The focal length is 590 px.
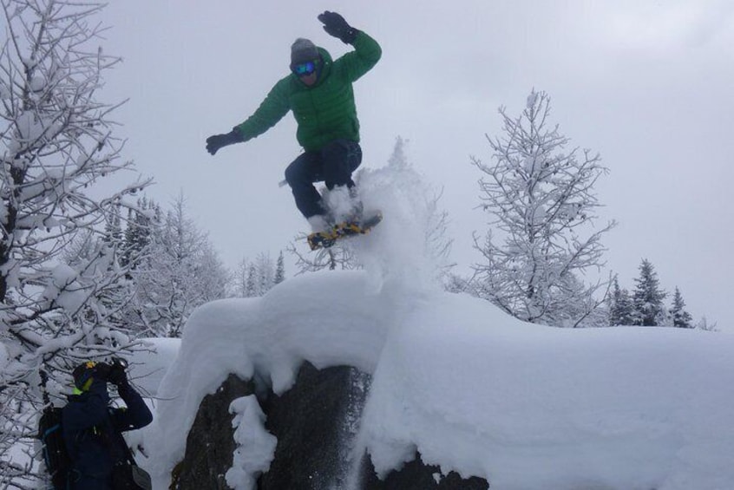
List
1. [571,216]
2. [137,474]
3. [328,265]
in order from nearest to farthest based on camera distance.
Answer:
[137,474], [571,216], [328,265]

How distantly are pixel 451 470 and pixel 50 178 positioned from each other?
474 centimetres

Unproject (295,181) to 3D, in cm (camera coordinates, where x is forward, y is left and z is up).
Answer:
(623, 76, 67)

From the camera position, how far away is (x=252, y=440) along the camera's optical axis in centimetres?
546

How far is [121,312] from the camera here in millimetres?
6754

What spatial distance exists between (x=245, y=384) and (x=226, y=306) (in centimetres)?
90

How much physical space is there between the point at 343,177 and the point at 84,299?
281 centimetres

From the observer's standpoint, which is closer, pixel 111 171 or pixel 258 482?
pixel 258 482

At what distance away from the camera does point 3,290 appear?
575 centimetres

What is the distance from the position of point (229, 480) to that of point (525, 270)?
31.4 ft

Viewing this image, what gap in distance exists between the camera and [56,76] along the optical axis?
6.38 metres

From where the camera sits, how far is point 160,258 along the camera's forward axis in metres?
22.6

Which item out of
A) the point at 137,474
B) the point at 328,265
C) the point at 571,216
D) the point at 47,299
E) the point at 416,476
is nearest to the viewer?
the point at 416,476

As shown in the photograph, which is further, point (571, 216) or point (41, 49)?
point (571, 216)

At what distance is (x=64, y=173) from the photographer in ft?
19.2

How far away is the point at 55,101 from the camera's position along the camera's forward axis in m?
6.44

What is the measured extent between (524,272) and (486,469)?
34.6ft

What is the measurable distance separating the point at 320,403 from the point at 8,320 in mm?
3078

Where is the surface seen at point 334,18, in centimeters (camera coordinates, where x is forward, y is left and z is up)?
(588, 33, 227)

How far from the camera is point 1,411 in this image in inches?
203

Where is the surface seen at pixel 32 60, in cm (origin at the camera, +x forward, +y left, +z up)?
(627, 357, 197)

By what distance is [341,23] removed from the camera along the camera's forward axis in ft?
19.4

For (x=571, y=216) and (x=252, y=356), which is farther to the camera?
(x=571, y=216)
